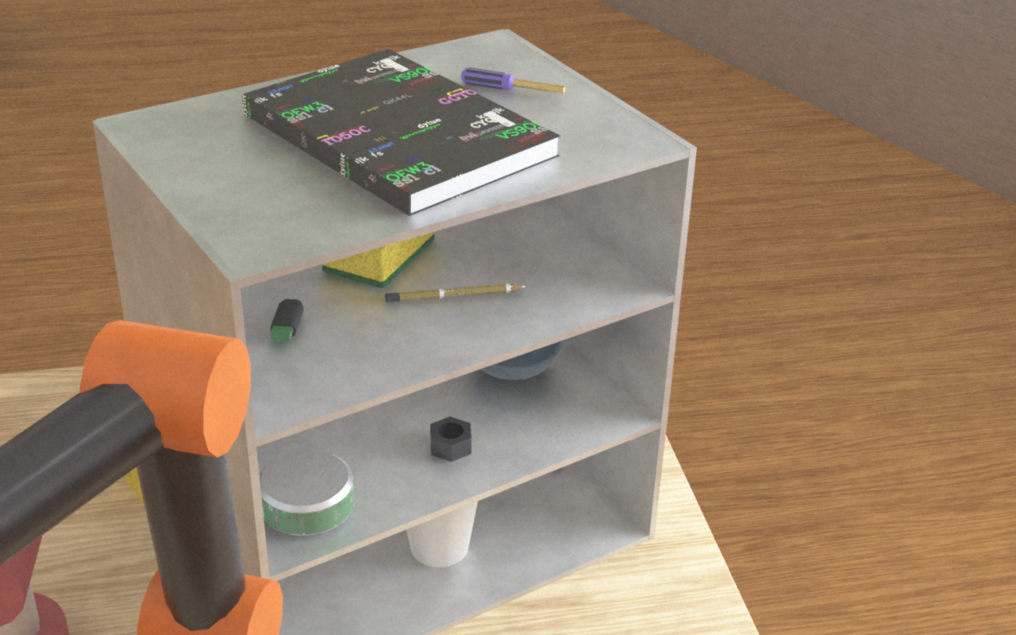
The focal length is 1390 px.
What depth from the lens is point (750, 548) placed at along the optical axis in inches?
99.03

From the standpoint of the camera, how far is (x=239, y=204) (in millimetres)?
1111

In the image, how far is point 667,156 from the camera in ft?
3.927

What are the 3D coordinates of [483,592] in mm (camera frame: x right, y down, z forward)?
(-24, 273, 1383)

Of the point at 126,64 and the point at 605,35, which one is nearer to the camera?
the point at 126,64

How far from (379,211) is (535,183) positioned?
135 millimetres

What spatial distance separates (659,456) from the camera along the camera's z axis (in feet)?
4.592

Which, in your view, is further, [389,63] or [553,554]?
[553,554]

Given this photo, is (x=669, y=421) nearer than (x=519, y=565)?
No

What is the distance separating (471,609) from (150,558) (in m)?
0.338

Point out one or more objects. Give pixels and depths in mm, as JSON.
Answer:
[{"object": "pencil", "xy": [452, 292], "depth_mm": 1275}, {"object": "plug", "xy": [286, 320], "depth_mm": 1217}]

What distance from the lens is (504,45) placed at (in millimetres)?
1390

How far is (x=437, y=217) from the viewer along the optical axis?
3.611 ft

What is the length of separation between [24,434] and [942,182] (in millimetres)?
3175

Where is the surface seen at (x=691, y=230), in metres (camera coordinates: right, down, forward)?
(0.457, -0.216, 3.465)

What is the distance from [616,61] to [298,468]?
128.22 inches

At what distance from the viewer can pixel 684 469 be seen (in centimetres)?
269.7

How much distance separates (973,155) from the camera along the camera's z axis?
12.071 feet
